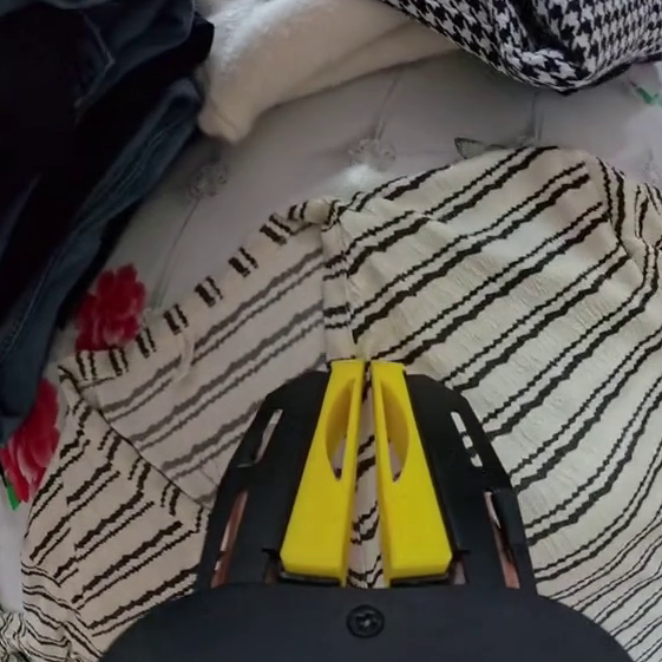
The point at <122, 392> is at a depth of 8 inches.
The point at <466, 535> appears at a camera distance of 2 inches.
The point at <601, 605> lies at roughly 4 inches from the camera.
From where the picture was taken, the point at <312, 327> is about 7 inches away.
